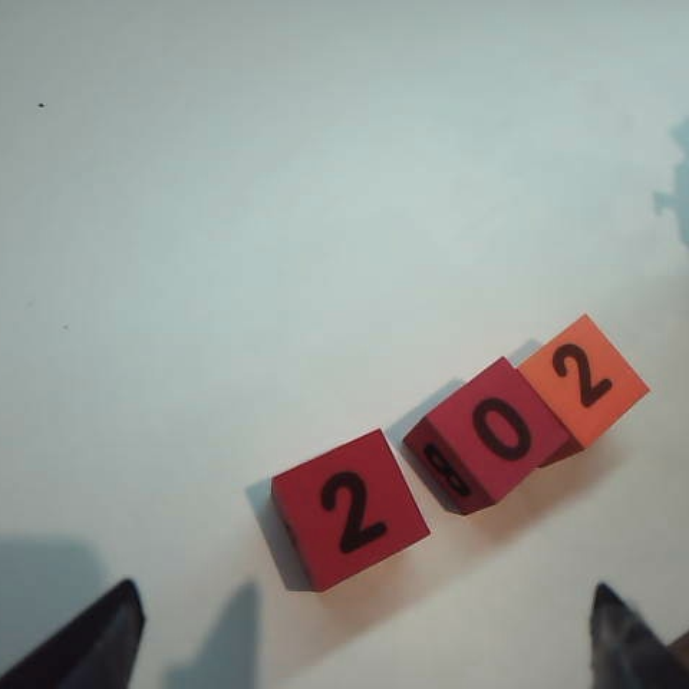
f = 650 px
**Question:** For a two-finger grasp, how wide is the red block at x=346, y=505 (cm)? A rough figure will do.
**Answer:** 5 cm

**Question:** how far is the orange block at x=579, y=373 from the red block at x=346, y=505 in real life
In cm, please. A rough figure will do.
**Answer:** 13 cm

